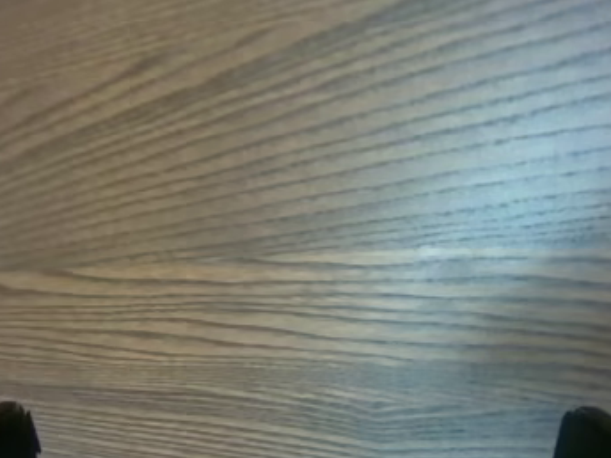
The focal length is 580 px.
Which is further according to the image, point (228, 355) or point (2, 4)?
point (2, 4)

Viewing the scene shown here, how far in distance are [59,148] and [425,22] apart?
23.3 cm

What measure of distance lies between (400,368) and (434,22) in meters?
0.16

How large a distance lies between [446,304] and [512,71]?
0.11 m

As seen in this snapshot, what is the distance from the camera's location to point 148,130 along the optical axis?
1.084 feet

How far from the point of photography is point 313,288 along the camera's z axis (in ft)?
0.95

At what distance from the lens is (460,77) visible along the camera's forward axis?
0.26 m

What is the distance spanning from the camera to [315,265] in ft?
0.95

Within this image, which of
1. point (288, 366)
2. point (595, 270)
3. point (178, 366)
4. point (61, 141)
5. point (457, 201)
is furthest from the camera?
point (61, 141)

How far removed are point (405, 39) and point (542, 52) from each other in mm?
61

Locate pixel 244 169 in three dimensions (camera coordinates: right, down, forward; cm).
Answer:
(-3.3, -3.1, 30.5)

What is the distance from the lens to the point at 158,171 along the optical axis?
0.33 metres

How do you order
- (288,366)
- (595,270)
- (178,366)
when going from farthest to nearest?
(178,366) → (288,366) → (595,270)

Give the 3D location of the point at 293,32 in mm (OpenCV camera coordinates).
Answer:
(-6, -100, 294)

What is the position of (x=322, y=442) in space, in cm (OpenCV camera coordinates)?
(0.8, 10.6, 28.7)

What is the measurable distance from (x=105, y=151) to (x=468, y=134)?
0.21 metres

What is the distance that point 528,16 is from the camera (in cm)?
25.0

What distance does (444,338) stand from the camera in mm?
264

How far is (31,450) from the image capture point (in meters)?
0.09

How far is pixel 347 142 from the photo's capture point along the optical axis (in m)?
0.28

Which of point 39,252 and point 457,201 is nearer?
point 457,201

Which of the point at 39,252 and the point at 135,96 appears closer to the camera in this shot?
the point at 135,96

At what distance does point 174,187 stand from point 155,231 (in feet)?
0.09
